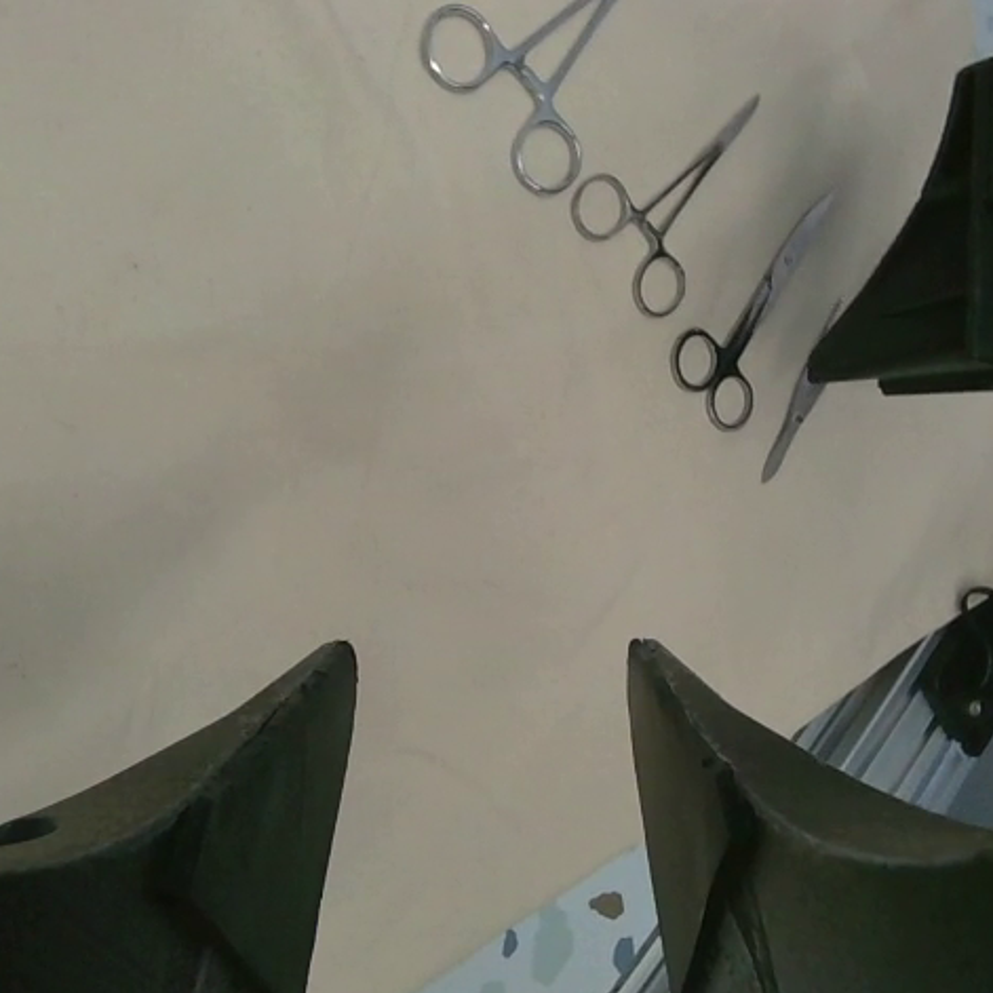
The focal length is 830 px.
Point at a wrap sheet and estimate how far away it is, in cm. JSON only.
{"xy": [237, 370], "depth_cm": 25.7}
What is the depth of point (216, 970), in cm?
7.9
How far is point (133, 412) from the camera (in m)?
0.24
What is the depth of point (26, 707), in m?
0.23
